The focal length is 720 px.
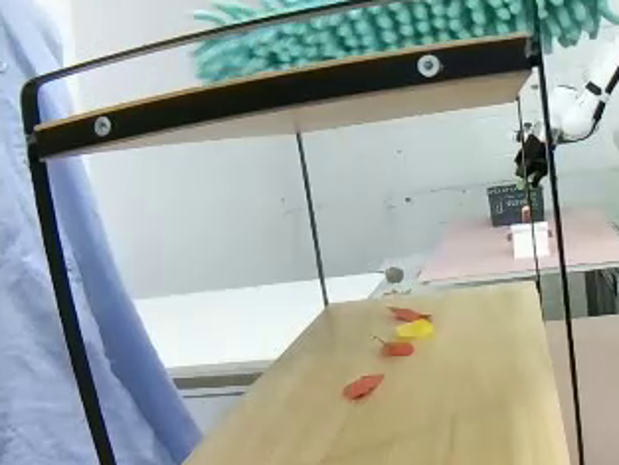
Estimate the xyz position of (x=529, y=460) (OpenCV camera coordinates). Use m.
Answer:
(0.097, 0.102, 0.298)

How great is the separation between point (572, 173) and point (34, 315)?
3187 millimetres

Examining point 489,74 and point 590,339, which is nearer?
point 489,74

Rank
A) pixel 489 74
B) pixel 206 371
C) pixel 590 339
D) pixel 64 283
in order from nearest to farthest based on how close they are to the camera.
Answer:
pixel 489 74 < pixel 64 283 < pixel 590 339 < pixel 206 371

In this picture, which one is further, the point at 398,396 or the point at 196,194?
the point at 196,194

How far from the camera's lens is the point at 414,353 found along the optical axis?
1.597 feet

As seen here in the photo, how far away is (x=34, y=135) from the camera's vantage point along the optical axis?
0.285 m

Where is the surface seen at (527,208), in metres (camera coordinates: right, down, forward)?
(0.757, -0.088, 2.425)

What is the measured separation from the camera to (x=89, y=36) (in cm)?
208.9

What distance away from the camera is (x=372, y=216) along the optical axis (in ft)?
11.968

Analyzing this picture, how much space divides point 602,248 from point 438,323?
1506mm

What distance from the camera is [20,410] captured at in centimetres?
46.8

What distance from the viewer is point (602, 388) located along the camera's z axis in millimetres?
742

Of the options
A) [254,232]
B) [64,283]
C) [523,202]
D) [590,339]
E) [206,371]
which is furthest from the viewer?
[254,232]

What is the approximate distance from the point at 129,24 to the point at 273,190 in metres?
1.299

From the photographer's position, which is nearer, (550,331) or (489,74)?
(489,74)

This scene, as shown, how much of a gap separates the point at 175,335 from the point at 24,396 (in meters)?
0.907

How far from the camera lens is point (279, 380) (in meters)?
0.477

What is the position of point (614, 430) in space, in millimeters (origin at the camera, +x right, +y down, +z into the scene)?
(294, 193, 635)

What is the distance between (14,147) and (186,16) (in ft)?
7.831

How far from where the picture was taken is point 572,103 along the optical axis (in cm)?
198.4

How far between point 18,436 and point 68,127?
278mm

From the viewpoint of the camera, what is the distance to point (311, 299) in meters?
1.470
